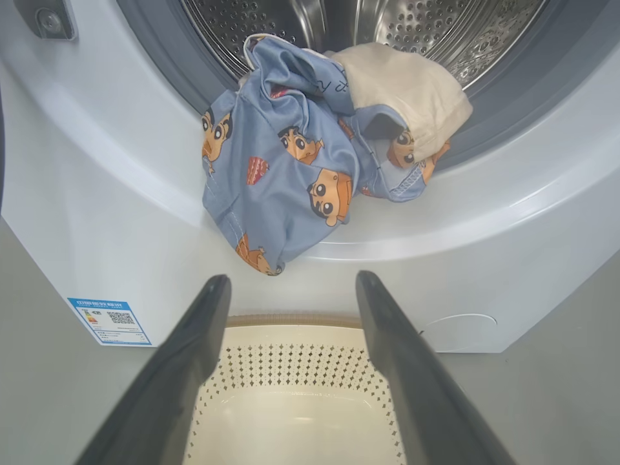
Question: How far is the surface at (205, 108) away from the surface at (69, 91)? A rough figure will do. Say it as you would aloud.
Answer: nine centimetres

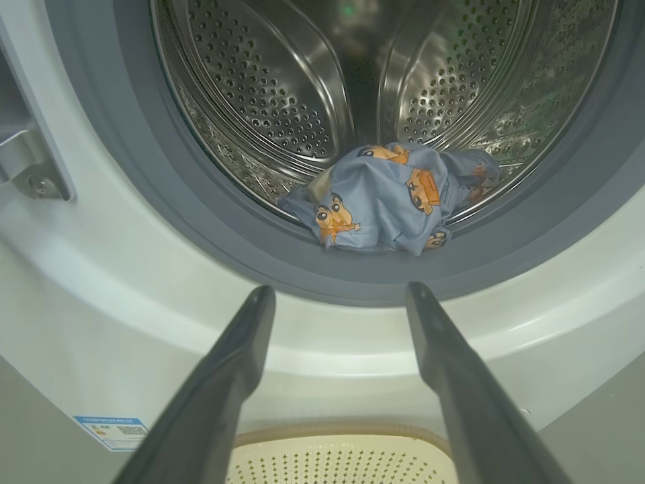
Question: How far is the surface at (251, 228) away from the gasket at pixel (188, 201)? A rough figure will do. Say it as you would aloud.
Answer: five centimetres

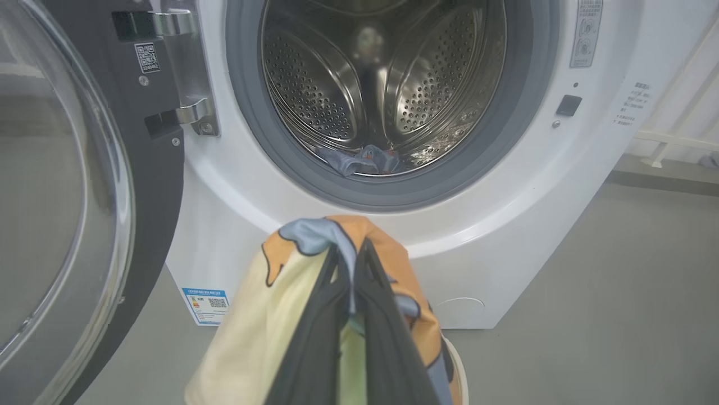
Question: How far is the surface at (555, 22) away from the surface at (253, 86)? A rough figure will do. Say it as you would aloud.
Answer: twenty-eight centimetres

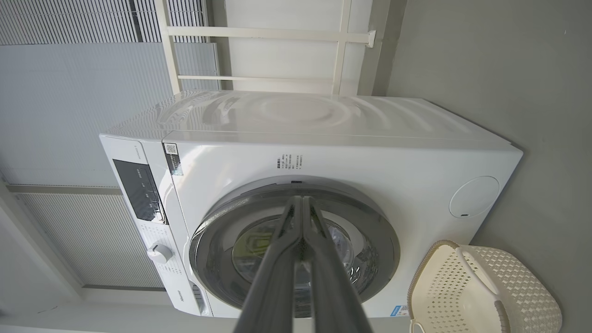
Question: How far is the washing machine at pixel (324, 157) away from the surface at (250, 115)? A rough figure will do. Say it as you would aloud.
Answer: twenty-two centimetres

